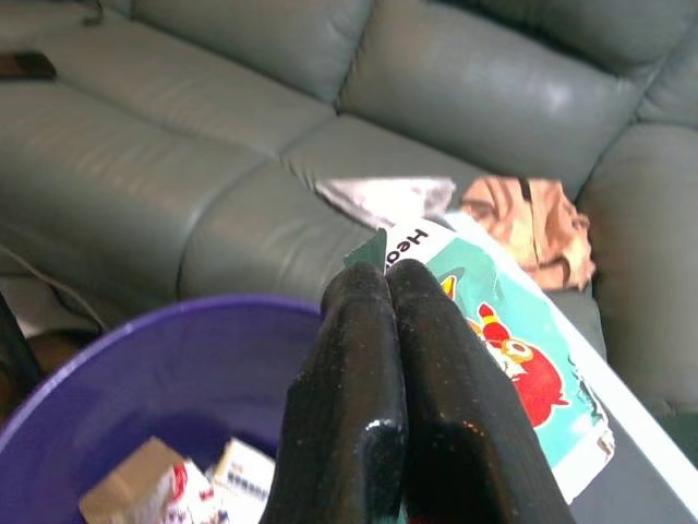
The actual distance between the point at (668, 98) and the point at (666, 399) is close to 63.0 centimeters.
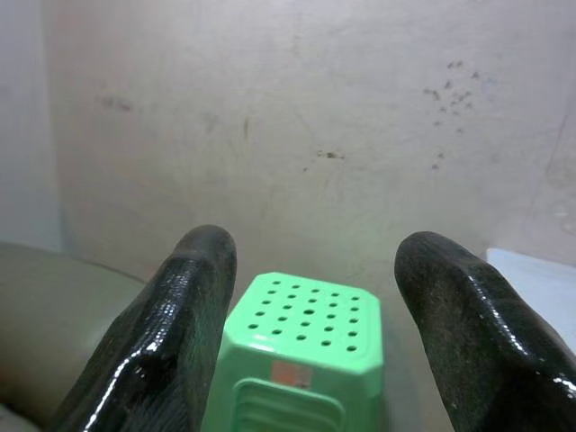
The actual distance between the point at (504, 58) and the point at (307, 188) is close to 44.4 centimeters.
